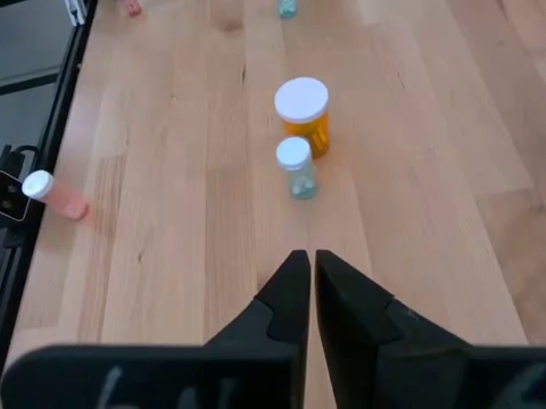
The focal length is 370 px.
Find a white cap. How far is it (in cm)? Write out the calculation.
Pixel: (302, 96)
Edges: (274, 100), (328, 100)
Span in the image = 328 - 274 = 54 px
True span ≈ 4.5 cm
Depth = focal length × true span / span in the image = 370 × 4.5 / 54 = 30.8 cm
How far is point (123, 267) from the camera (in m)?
0.343
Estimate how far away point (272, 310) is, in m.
0.067
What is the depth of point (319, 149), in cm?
34.3
